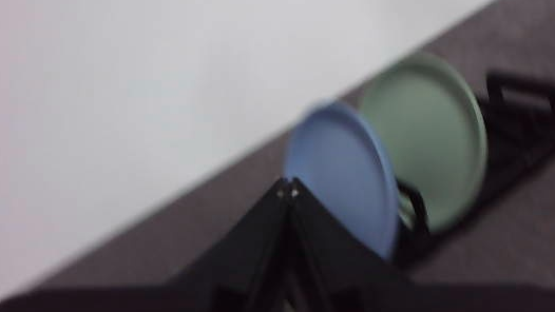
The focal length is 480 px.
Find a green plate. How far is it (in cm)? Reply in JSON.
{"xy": [421, 108], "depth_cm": 56.1}
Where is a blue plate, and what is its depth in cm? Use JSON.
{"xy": [337, 155], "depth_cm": 52.8}
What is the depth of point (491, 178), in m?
0.573
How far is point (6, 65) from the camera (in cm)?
65.2
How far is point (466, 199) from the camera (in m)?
0.487
